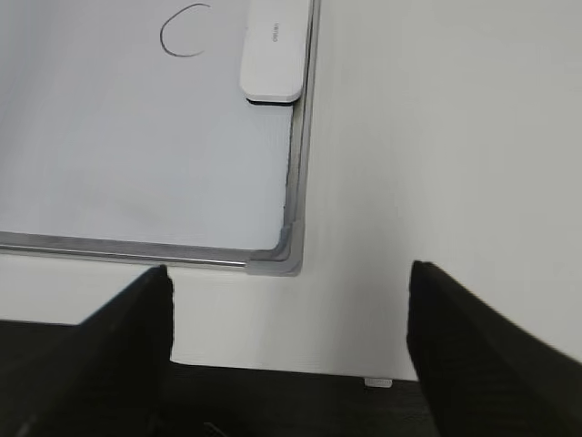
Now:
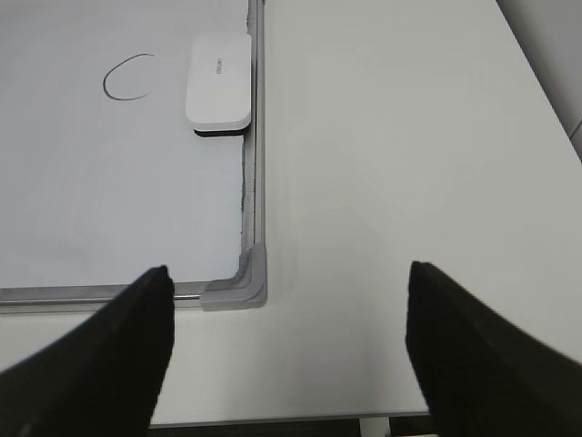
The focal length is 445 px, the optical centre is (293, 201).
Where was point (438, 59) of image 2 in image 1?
[498, 36]
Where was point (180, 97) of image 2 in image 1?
[234, 58]
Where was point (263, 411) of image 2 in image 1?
[291, 367]
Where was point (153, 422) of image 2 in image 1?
[201, 364]
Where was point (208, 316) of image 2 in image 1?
[250, 280]
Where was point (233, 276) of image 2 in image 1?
[274, 247]
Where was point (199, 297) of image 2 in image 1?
[244, 264]
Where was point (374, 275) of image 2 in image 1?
[400, 260]
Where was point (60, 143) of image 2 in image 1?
[121, 97]
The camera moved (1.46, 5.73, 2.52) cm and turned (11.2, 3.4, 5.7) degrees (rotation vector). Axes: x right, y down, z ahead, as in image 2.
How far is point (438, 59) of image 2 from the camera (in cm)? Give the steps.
Match in image 1: (498, 36)
Lens distortion: small
With the camera's turn undone = (498, 36) rotated by (-11.2, -3.4, -5.7) degrees = (445, 115)
Shift in y = 115 − 59 = 56 px
Pixels from centre = 115 − 201 = -86 px
Depth = (focal length × move down − pixels from centre × move ahead) / shift = (445 × 5.73 − (-86) × 2.52) / 56 = (2549.85 − (-216.72)) / 56 = 2766.57 / 56 = 49.4 cm
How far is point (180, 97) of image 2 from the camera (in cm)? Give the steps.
Match in image 1: (234, 58)
Lens distortion: small
With the camera's turn undone = (234, 58) rotated by (-11.2, -3.4, -5.7) degrees = (201, 156)
Shift in y = 156 − 97 = 59 px
Pixels from centre = 156 − 201 = -45 px
Depth = (focal length × move down − pixels from centre × move ahead) / shift = (445 × 5.73 − (-45) × 2.52) / 59 = (2549.85 − (-113.4)) / 59 = 2663.25 / 59 = 45.1 cm
